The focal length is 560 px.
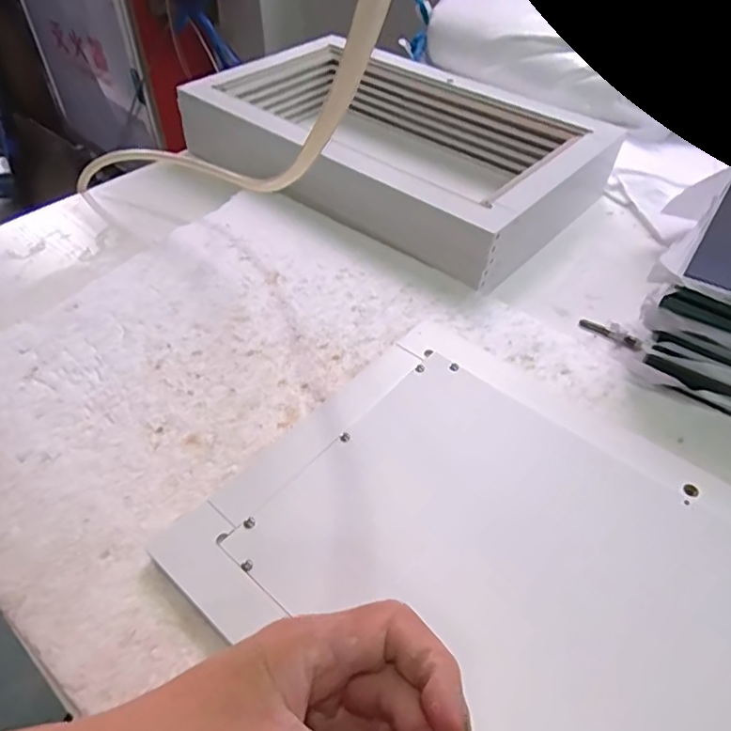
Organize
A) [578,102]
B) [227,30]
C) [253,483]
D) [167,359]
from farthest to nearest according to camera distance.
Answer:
[227,30] → [578,102] → [167,359] → [253,483]

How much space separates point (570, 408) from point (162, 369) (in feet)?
0.98

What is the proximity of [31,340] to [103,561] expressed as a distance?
21.3cm

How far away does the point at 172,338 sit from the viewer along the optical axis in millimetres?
438

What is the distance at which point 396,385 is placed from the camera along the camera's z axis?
389mm

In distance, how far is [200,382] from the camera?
0.41 meters

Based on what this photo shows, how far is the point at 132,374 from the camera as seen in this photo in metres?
0.41

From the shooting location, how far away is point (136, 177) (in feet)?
2.13

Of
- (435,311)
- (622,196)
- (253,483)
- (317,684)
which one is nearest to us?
(317,684)

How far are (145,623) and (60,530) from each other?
0.275 ft

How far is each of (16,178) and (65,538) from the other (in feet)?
7.40

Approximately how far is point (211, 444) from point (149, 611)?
10.8 centimetres

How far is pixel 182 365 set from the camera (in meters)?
0.42

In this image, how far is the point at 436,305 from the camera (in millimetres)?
472

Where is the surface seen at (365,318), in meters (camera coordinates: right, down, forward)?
(0.000, -0.039, 0.457)

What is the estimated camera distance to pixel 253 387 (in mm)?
404

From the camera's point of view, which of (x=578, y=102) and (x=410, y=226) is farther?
(x=578, y=102)

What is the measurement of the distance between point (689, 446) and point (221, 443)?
0.31 m

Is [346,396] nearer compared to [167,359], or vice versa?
[346,396]

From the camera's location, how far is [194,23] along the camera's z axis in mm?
1420

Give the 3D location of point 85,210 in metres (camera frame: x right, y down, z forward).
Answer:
(-0.299, -0.165, 0.593)

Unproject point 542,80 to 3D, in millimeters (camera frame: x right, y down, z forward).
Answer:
(233, -376, 732)

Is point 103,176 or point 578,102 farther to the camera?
point 578,102
